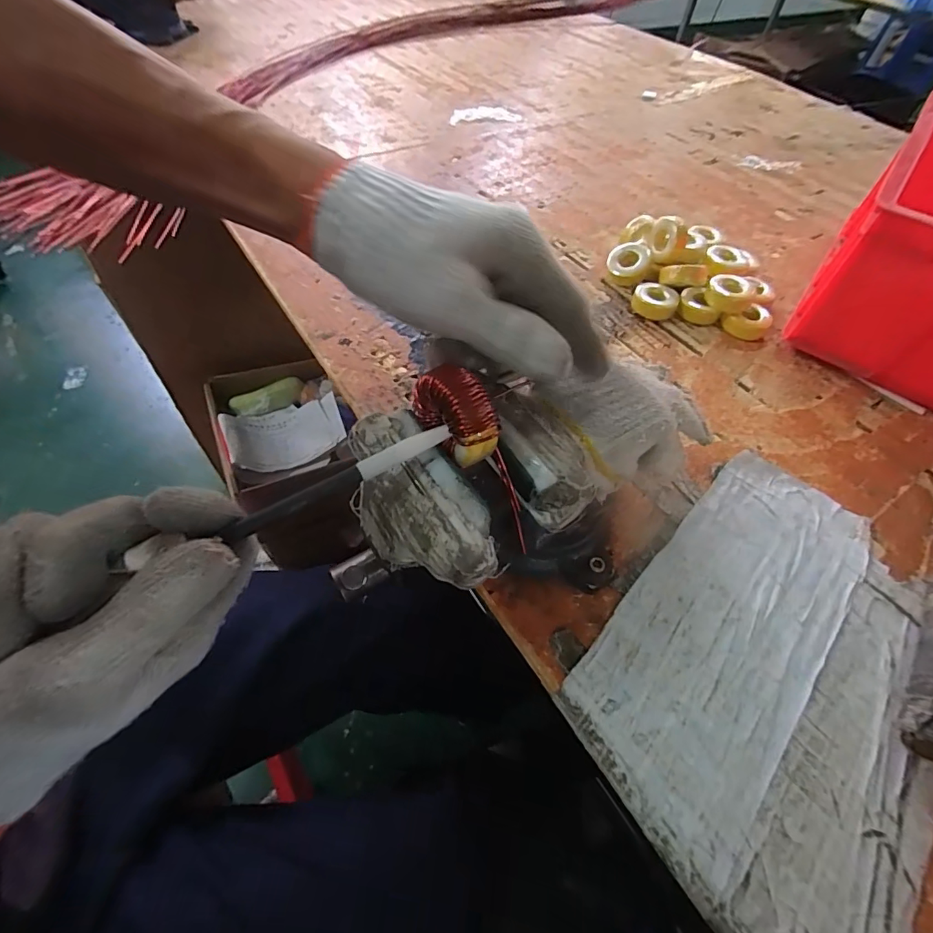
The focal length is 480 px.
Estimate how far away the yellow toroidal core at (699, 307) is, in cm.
53.2
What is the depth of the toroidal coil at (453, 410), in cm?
23.5
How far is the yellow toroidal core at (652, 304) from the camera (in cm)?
53.6
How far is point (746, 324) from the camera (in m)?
0.508
